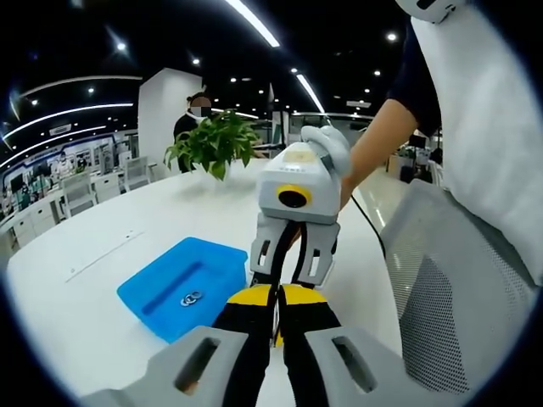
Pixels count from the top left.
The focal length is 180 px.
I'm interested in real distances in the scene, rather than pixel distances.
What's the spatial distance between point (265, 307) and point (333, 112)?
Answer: 5.994 m
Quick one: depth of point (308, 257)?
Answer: 0.157 m
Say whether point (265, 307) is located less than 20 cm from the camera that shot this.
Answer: yes
